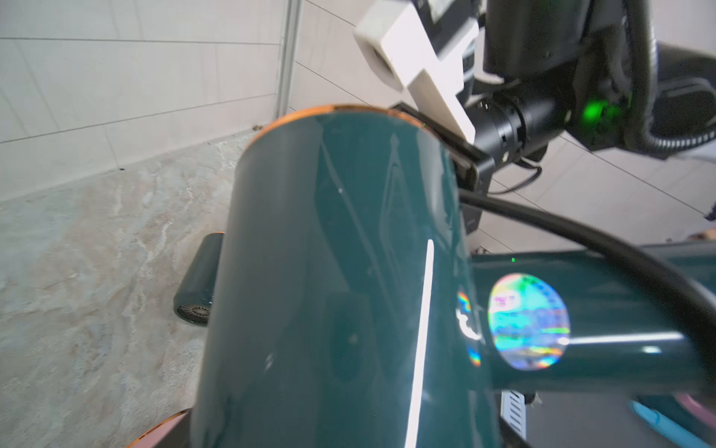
1. Would you say pixel <317, 77> sits under 20in away from the camera? Yes or no?
No
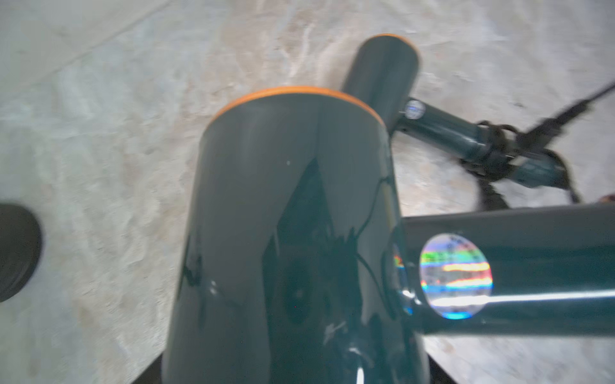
2. Would you say pixel <65, 190> sits under 6.2in away from the camera? Yes or no?
No
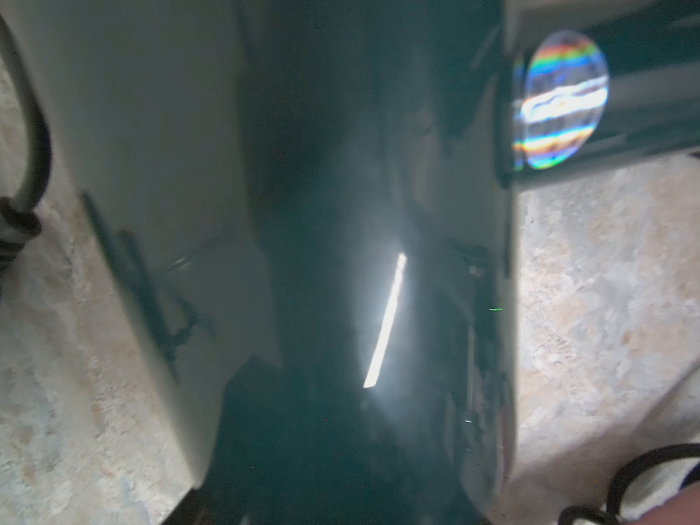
3. Would you say pixel <614, 174> sits under 2.5in away from the camera? Yes or no?
No
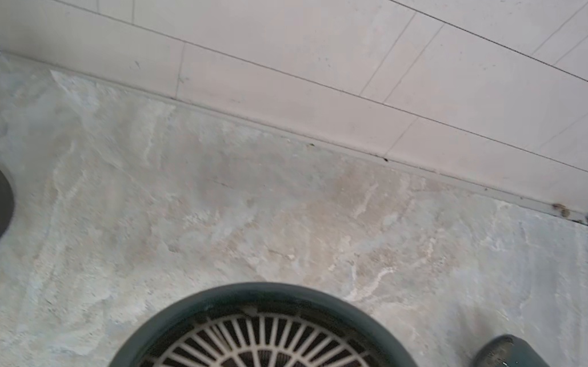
4. Would you say pixel <63, 95> sits under 10in away from the camera? Yes or no?
No
